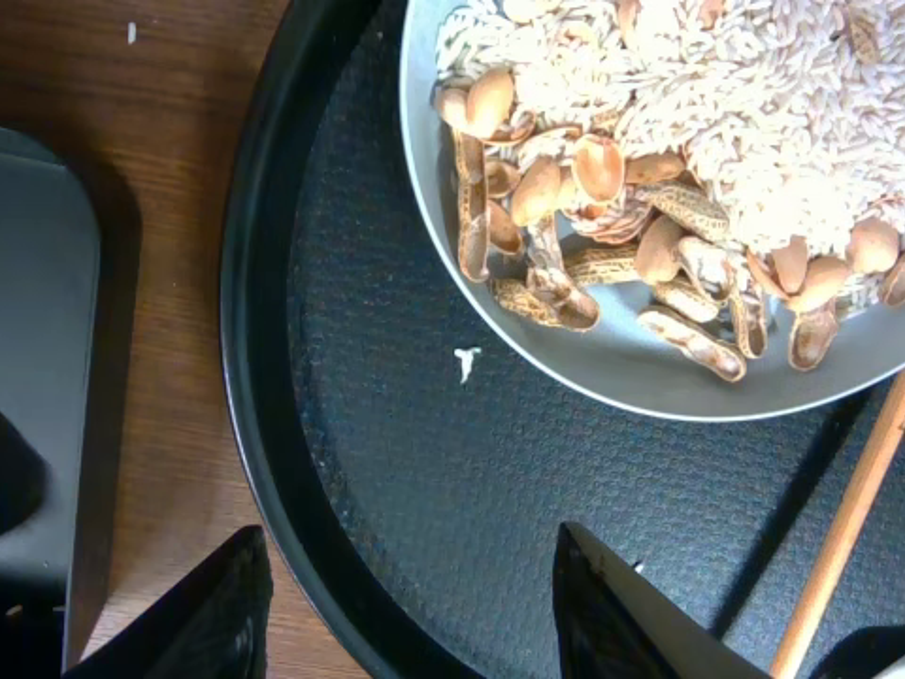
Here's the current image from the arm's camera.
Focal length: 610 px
The pale round plate at (568, 368) lies roughly 106 millimetres from the fingertips.
The side of the gripper that the large round black tray at (378, 474) is on is the left.
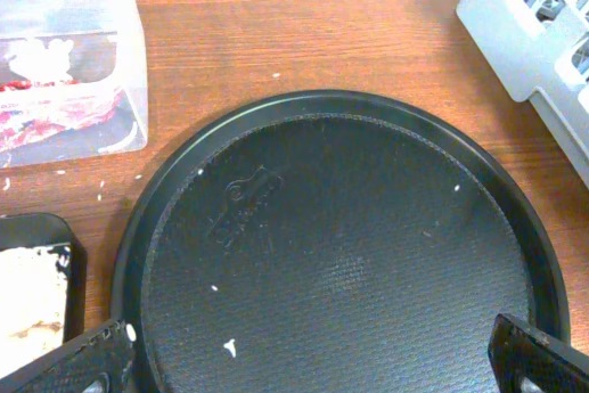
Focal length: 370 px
The tub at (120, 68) lies roughly 250 millimetres from the fingertips.
The side of the gripper that the round black tray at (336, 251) is on is the right.
